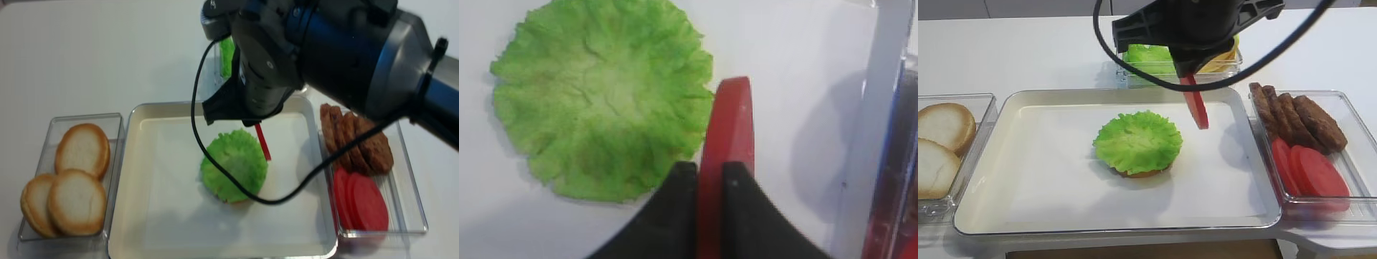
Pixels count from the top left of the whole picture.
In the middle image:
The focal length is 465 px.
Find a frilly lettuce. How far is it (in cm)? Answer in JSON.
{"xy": [605, 130], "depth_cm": 25.2}
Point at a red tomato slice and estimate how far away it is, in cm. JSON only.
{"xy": [730, 128], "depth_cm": 12.9}
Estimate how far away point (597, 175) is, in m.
0.248
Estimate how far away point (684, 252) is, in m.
0.083
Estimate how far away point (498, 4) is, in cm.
27.1
